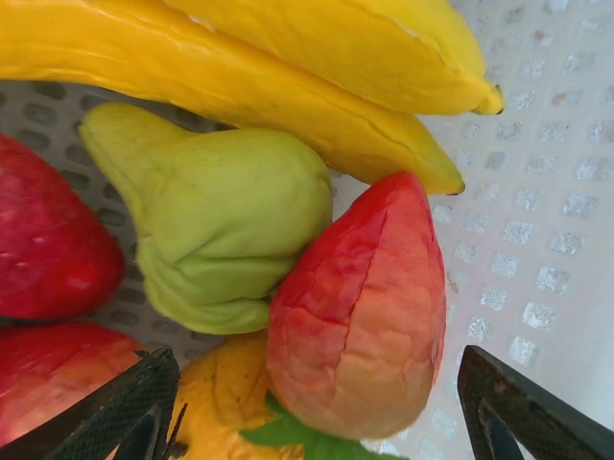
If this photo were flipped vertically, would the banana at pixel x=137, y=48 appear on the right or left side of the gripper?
left
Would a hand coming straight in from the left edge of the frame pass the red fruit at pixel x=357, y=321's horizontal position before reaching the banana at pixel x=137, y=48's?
no
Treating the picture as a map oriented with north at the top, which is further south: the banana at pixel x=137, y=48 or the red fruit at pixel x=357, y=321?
the red fruit
